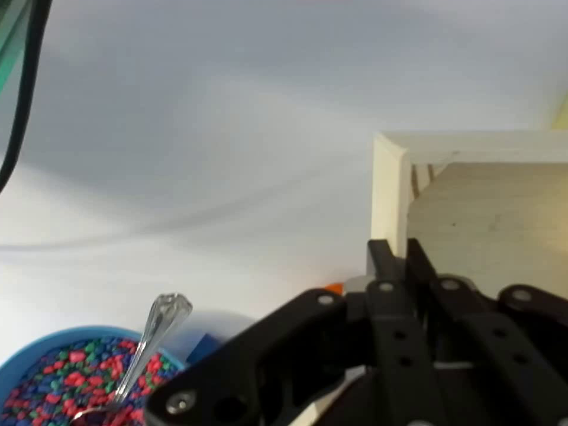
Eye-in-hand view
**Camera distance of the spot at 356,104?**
42.3 centimetres from the camera.

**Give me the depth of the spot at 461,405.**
I'd estimate 8.2 centimetres.

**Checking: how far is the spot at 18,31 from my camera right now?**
About 41.9 centimetres from the camera.

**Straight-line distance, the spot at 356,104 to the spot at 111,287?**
Approximately 28.6 centimetres.

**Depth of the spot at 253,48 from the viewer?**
About 42.4 centimetres.

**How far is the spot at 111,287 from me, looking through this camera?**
Depth: 40.5 centimetres.

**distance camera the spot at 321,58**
42.5 centimetres, roughly.

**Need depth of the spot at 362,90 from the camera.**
Close to 42.4 centimetres.

